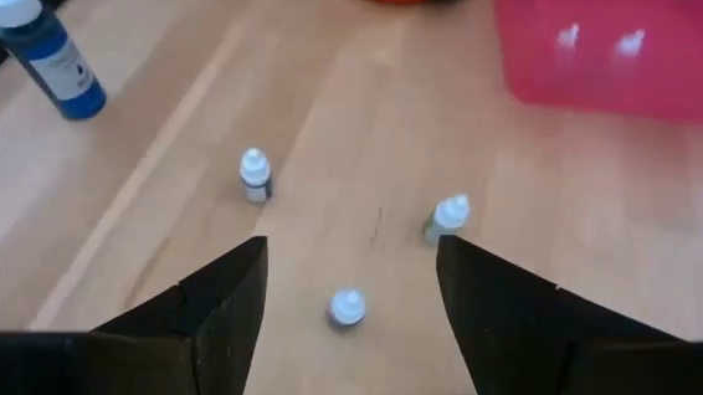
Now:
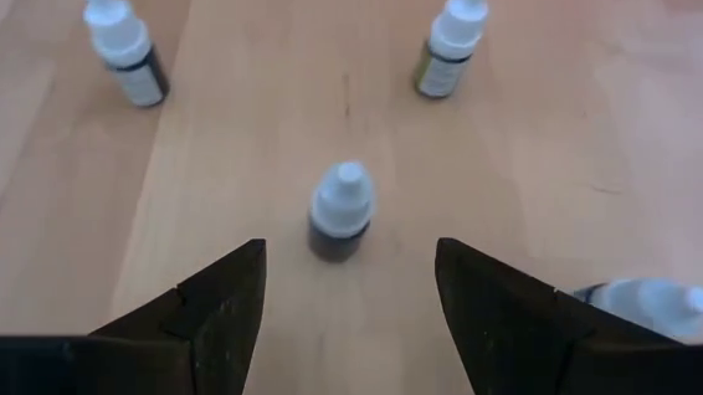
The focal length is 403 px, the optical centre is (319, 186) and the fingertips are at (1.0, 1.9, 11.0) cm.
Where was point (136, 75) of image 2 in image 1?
[257, 190]
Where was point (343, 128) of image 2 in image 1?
[366, 251]
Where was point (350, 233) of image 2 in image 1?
[350, 322]
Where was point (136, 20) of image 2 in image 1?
[266, 166]
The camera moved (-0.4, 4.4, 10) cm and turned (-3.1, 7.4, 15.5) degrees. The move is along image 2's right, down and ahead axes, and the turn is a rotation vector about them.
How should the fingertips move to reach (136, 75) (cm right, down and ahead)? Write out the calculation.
In image 1: (257, 190)
Lens distortion: small
Without the rotation = (257, 190) rotated by (3.1, -7.4, -15.5) degrees = (203, 192)
Shift in y = 192 - 75 = 117 px
Pixels from centre = 192 - 186 = 6 px
Depth = (focal length * move down - pixels from centre * move ahead) / shift = (403 * 4.4 - 6 * 10) / 117 = (1773.2 - 60) / 117 = 1713.2 / 117 = 14.6 cm
Right of the camera = (x - centre x) * depth / focal length = (136 - 319) * 14.6 / 403 = -6.6 cm
Down from the camera = (y - centre y) * depth / focal length = (75 - 186) * 14.6 / 403 = -4.0 cm
From the fingertips = (right, down, depth) - fingertips = (-6.6, -4.0, 14.6) - (1.0, 1.9, 11.0) = (-7.6, -5.9, 3.6) cm
Would closing now pinch that exact spot? no
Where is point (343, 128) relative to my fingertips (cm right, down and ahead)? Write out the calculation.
In image 1: (366, 251)
Lens distortion: small
Without the rotation = (366, 251) rotated by (3.1, -7.4, -15.5) degrees = (327, 221)
Shift in y = 221 - 128 = 93 px
Pixels from centre = 221 - 186 = 35 px
Depth = (focal length * move down - pixels from centre * move ahead) / shift = (403 * 4.4 - 35 * 10) / 93 = (1773.2 - 350) / 93 = 1423.2 / 93 = 15.3 cm
Right of the camera = (x - centre x) * depth / focal length = (343 - 319) * 15.3 / 403 = 0.9 cm
Down from the camera = (y - centre y) * depth / focal length = (128 - 186) * 15.3 / 403 = -2.2 cm
From the fingertips = (right, down, depth) - fingertips = (0.9, -2.2, 15.3) - (1.0, 1.9, 11.0) = (-0.1, -4.1, 4.3) cm
Would closing now pinch that exact spot? no
